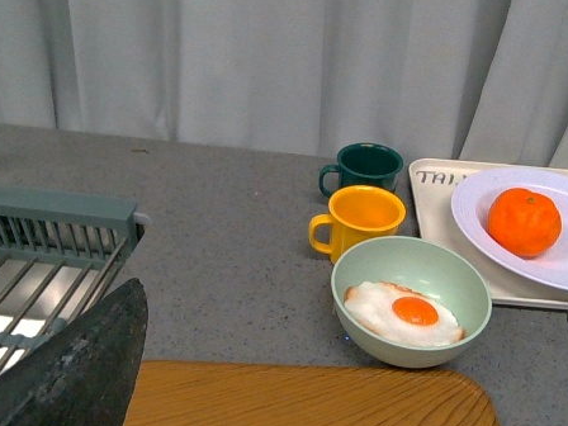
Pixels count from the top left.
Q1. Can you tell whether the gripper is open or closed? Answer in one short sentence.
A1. No, only one dark finger-like shape shows at the lower left, so it isn't clear whether the gripper is open or closed.

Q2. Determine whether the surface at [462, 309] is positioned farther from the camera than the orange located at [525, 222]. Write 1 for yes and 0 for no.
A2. 0

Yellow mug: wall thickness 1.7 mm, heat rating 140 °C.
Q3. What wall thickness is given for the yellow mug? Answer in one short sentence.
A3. The yellow mug's wall thickness is given as 1.7 mm.

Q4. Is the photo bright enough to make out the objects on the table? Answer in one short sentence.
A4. Yes, the scene is evenly lit and the objects are easy to make out.

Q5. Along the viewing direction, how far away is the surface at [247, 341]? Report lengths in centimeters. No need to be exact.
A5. approximately 44 centimeters

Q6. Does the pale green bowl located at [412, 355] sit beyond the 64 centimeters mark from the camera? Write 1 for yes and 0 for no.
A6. 0

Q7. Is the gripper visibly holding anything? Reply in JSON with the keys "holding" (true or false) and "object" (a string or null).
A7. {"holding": false, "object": null}

